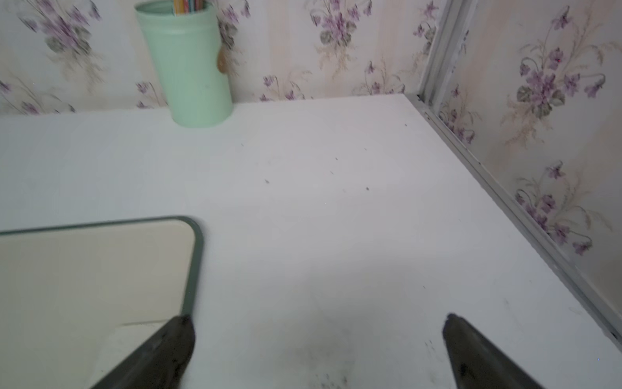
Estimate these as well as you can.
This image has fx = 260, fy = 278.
Prompt: Depth ordering question: the point at (192, 221) in front of the point at (300, 160) relative to the camera?
1. No
2. Yes
Response: 2. Yes

Prompt: Could you estimate how far the point at (617, 43) is from the camera?
1. 7.0in
2. 11.2in
Response: 2. 11.2in

Prompt: The point at (377, 106) or the point at (213, 296): which one is farther away from the camera?
1. the point at (377, 106)
2. the point at (213, 296)
Response: 1. the point at (377, 106)

Prompt: how far is the point at (192, 221) from the point at (97, 26) in real life
1. 28.4in
2. 13.9in
Response: 2. 13.9in

Prompt: Give the depth of the point at (208, 184) relative to the camera.
1. 14.2in
2. 41.0in
3. 8.3in
4. 24.1in
Response: 1. 14.2in

Prompt: Report the depth value at the point at (97, 26).
1. 15.9in
2. 7.7in
Response: 1. 15.9in

Prompt: How long would a straight line from the point at (213, 296) to the point at (377, 106) be?
1. 16.7in
2. 26.9in
Response: 1. 16.7in

